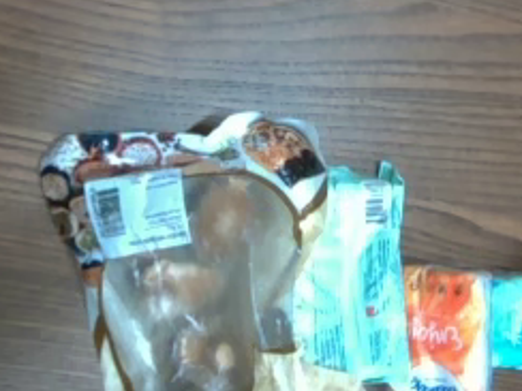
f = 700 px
Q1. How much jaw opening does the white barcode label @ (x=133, y=204) require? I need it in centimeters. Number only.
A1. 4.8

Q2. i need the depth for the white barcode label @ (x=133, y=204)
I need it in centimeters. Number only.
A2. 33.8

